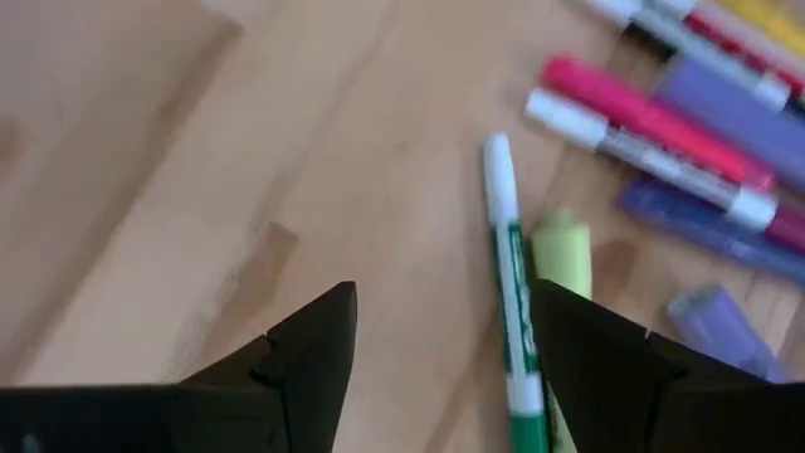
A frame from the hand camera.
Which half of the photo should I crop off to remove the yellow-green highlighter at (560,237), right or left?
Answer: right
Should a gripper that must stay clear of the yellow-green highlighter at (560,237) avoid moving right from the purple marker at (706,315), as seen by the camera?
Answer: no
Printing this photo line by line beginning at the top, would the green-and-white marker at (523,379) start printing later than the yellow-green highlighter at (560,237)?
Answer: yes
If rows were numbered upward starting from the bottom edge, which of the purple marker at (706,315) or the yellow-green highlighter at (560,237) would be in a lower-numbered row?
Answer: the purple marker
After swapping the positions of the purple marker at (706,315) and the green-and-white marker at (523,379) in an editor, which side of the purple marker at (706,315) is the green-and-white marker at (523,379) on, left or right?
Answer: right
